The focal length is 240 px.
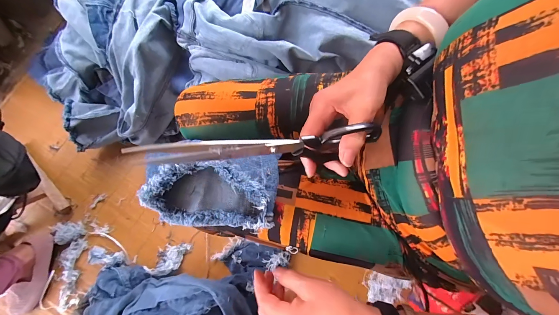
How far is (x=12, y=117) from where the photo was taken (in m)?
0.79

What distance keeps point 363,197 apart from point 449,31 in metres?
0.21

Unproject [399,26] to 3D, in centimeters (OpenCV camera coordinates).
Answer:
(15.3, -16.7, 31.0)

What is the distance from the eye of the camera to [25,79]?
815mm

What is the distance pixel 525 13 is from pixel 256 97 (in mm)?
262

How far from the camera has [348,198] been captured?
33.9 centimetres

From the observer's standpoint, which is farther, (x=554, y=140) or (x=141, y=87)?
(x=141, y=87)

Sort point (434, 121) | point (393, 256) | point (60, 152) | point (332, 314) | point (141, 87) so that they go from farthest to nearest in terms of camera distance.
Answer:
point (60, 152), point (141, 87), point (393, 256), point (332, 314), point (434, 121)

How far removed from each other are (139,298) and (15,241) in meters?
0.47

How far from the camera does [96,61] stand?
664 millimetres

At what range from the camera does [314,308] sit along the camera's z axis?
10.44 inches

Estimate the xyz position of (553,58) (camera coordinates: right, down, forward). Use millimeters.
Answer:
(171, -62, 152)

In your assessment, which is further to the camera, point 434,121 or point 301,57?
point 301,57

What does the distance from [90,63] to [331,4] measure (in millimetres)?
646

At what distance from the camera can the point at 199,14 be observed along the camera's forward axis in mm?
548

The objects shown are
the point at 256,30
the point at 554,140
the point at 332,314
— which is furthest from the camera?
the point at 256,30

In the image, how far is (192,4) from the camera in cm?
55.9

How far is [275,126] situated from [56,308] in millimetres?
855

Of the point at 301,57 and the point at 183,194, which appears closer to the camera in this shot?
the point at 183,194

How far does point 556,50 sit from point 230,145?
9.16 inches

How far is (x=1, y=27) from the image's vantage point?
0.82 metres

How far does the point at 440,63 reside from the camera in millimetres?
229

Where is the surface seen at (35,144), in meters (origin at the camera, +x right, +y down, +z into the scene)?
(-0.789, -0.041, 0.787)
